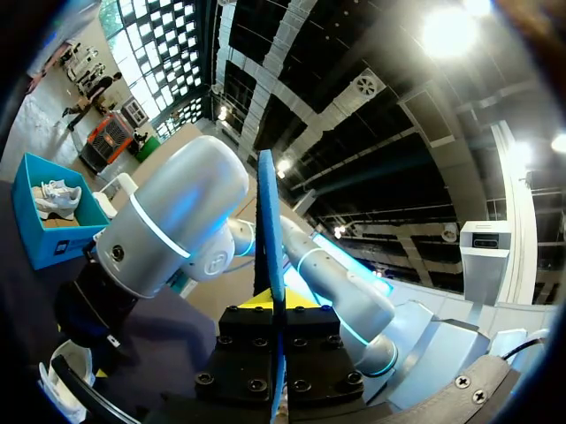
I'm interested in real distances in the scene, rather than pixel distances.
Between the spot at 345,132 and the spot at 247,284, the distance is 5.2 meters.
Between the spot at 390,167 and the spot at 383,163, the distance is 0.3 meters.
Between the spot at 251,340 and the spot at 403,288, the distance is 2.8 meters.
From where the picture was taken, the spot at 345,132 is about 5.2 meters away.
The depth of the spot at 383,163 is 5.0 meters.
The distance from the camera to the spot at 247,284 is 2.0 meters.
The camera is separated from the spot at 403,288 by 2.0 meters.
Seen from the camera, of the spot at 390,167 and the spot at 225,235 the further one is the spot at 390,167.
